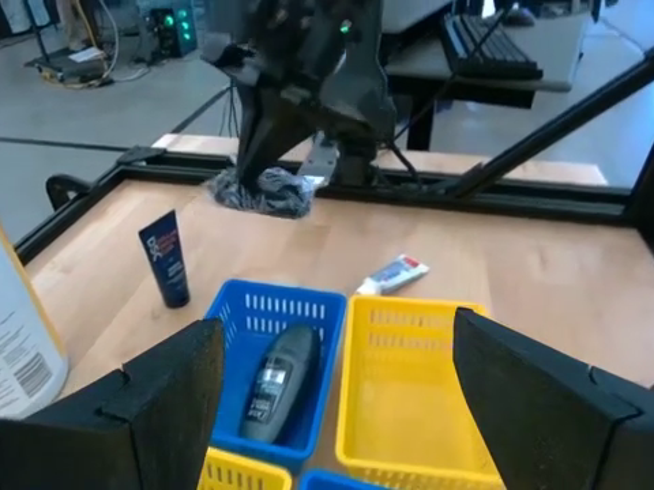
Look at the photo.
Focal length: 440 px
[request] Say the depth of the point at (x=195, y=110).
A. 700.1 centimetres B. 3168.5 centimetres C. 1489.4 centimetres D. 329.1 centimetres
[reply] D
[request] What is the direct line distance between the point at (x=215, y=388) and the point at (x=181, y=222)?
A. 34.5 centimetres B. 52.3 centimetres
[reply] B
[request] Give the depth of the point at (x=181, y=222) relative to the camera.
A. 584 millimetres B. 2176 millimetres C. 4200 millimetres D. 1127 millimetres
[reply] A
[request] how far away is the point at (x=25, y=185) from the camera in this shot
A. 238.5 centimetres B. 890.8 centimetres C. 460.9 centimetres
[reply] A
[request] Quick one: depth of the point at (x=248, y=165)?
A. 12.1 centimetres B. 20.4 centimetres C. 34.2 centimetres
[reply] C
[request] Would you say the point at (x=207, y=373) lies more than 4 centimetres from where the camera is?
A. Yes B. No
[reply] A
